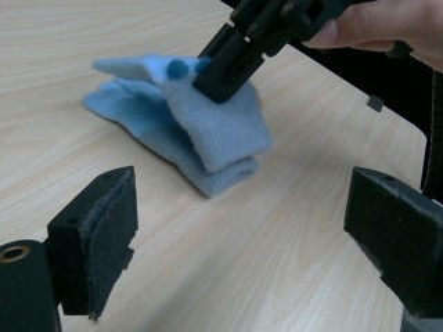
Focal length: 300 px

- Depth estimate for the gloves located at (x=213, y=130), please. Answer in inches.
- Around 7.1 in
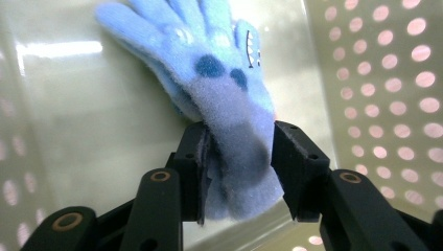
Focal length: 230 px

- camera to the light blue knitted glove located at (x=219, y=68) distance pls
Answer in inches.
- Around 3.7 in
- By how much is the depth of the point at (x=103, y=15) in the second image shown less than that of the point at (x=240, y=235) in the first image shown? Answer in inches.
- 3.9 in
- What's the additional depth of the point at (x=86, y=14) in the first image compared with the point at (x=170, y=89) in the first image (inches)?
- Around 5.3 in
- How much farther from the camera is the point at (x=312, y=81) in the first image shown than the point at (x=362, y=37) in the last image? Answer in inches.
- 10.2 in
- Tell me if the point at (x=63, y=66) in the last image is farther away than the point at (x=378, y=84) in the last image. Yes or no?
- No
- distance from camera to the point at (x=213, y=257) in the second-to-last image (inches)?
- Around 6.8 in
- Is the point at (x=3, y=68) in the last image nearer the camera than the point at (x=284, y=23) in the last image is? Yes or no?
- Yes
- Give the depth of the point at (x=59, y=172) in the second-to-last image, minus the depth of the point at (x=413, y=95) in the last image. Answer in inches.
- 1.5 in
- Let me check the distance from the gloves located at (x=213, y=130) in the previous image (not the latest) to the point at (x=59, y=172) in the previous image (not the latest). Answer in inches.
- Around 3.7 in
